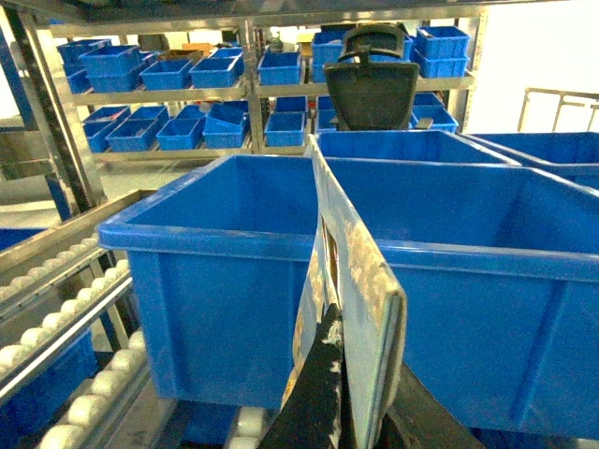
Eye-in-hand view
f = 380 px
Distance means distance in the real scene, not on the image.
Input: How far off is point x=577, y=177 from point x=238, y=330? Roughly is fine. Spell it out.
Output: six hundred seven millimetres
Input: how far the point at x=360, y=282 from the big blue plastic bins at x=226, y=271
Roughly is fine. Spell it out.
Output: two hundred eleven millimetres
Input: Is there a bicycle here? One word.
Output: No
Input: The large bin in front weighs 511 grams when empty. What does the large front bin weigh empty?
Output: The large front bin weighs 511 grams when empty.
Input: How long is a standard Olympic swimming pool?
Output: 50 metres
Input: Depth of the big blue plastic bins at x=226, y=271 from the viewer? Roughly is fine. Spell it out.
Output: two hundred seventy-eight millimetres
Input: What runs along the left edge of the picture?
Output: It's a conveyor with rows of whitish rollers.
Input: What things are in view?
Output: Blue plastic bins, metal shelving, conveyor rollers, a dark container and part of a gripper are in view.
